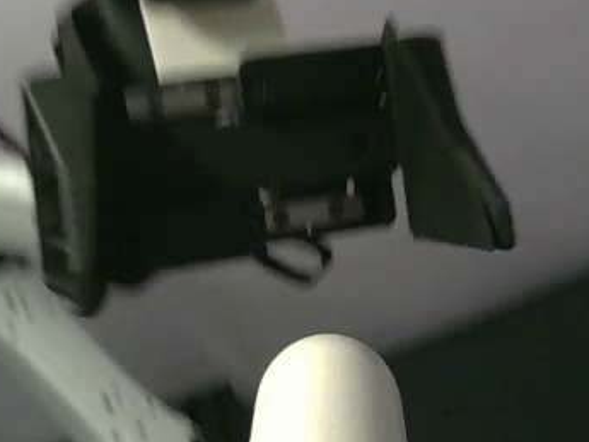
**So how far away from us is point (163,338) in this picture? Report lengths in inches. A rough figure will do. Digits only.**
34

**How do point (333,168) and point (485,384) compare, which is closer to the camera?**
point (333,168)

**What depth would a depth sensor at the camera report for point (268,38)? Report lengths in inches. A rough figure will do. Digits only.**
10

**Please compute the straight-line distance between point (205,314) and point (163,338). Report lengths in inches. A rough figure will do. Digits only.**
2

